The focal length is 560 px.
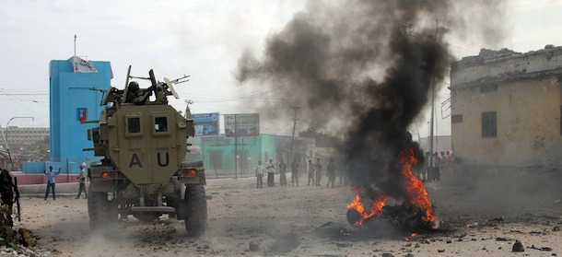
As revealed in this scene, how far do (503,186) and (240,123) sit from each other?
89.7 ft

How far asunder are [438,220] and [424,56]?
3560 mm

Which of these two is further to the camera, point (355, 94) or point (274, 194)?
point (274, 194)

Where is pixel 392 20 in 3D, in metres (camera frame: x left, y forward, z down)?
(-2.49, 12.47, -2.39)

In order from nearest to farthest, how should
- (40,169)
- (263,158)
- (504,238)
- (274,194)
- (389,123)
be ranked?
1. (504,238)
2. (389,123)
3. (274,194)
4. (40,169)
5. (263,158)

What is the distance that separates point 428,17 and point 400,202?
441cm

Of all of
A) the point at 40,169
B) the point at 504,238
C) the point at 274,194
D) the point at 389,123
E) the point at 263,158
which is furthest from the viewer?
the point at 263,158

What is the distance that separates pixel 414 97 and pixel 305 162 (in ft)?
114

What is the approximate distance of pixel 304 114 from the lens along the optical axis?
14.3 metres

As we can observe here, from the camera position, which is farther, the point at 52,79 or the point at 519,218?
the point at 52,79

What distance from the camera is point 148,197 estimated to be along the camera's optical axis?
10422 mm

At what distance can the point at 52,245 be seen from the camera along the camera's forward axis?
1012cm

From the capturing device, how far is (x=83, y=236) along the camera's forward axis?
11195 mm

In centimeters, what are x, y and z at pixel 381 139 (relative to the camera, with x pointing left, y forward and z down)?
(-208, 1156, 23)

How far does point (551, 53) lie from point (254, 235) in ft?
41.1

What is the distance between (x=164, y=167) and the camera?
1038 centimetres

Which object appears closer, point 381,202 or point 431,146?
point 381,202

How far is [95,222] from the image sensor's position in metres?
10.4

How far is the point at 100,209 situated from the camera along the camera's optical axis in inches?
410

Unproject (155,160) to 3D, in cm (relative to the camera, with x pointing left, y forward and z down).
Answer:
(231, 1033, 59)

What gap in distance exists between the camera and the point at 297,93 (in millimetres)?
13508

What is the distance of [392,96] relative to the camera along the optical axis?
11.8 meters

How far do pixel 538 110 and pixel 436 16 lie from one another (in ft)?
25.6
